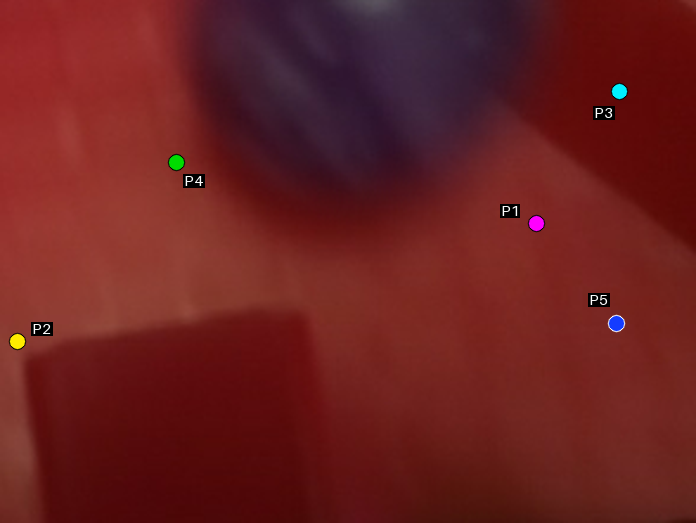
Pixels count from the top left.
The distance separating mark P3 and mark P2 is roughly 0.06 m.
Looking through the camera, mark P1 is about 0.08 m away.
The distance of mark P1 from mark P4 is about 0.03 m.
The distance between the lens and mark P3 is 0.07 m.
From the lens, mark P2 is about 0.07 m away.
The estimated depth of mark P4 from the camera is 0.08 m.
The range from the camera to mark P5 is 0.08 m.
